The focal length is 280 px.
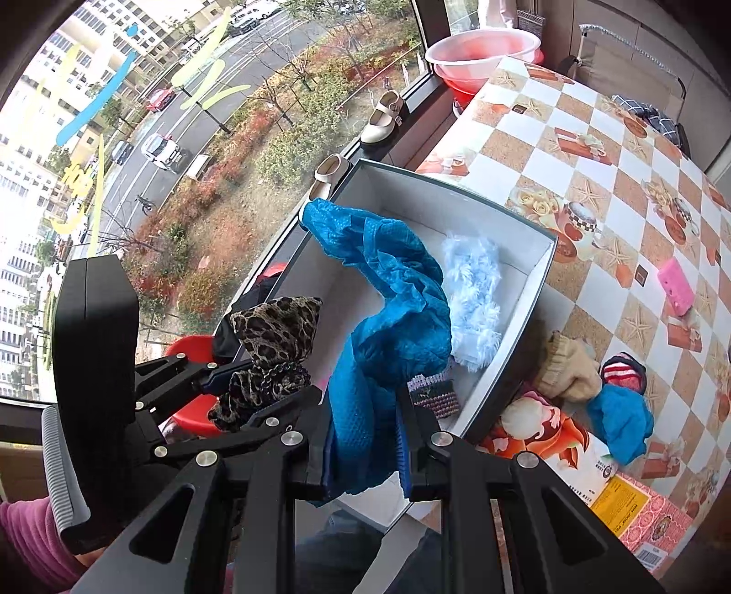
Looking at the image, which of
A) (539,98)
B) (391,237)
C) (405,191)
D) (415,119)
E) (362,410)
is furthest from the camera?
(415,119)

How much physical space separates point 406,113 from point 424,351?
1.004m

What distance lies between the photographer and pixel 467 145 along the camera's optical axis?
13.08 inches

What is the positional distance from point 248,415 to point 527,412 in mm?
217

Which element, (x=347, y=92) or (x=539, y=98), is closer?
(x=539, y=98)

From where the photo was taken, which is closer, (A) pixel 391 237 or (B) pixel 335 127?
(A) pixel 391 237

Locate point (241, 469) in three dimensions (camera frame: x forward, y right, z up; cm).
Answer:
(6.7, -3.7, -4.5)

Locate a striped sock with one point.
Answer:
(623, 373)

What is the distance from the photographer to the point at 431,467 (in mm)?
71

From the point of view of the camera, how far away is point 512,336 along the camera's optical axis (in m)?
0.205

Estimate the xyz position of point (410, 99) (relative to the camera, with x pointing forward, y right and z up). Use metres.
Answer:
(0.834, 0.158, 0.803)

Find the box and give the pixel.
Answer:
(539, 292)

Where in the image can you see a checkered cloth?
(594, 151)

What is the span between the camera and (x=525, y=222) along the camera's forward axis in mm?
201

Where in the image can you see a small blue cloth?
[621, 420]

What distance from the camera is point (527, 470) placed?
0.060 meters

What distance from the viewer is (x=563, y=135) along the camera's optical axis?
0.289m

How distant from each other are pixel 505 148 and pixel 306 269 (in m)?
0.320

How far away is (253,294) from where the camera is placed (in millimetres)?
568

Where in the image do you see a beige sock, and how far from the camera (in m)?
(570, 370), 0.210 m

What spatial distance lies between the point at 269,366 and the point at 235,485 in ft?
0.359

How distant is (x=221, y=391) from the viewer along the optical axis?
0.539ft
